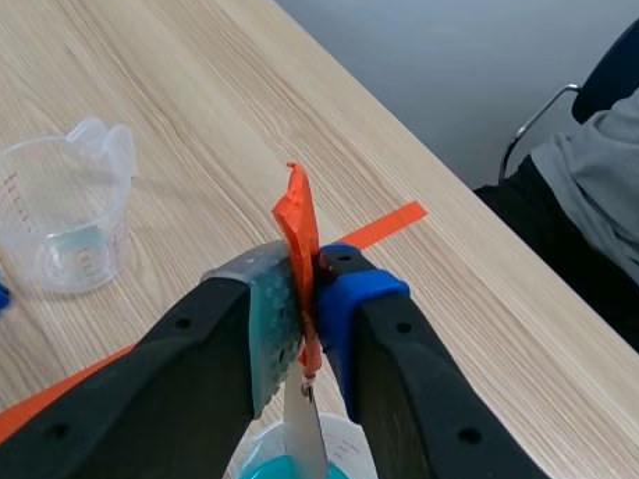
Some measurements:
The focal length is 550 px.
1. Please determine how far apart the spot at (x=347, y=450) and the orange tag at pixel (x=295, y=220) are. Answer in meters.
0.242 meters.
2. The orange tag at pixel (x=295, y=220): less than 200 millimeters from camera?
Yes.
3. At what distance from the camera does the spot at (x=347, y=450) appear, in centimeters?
32.1 centimeters.
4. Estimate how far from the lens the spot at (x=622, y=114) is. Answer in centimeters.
70.6 centimeters.
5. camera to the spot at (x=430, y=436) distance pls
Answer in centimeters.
6.5 centimeters.
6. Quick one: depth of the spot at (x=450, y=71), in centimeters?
97.3 centimeters.
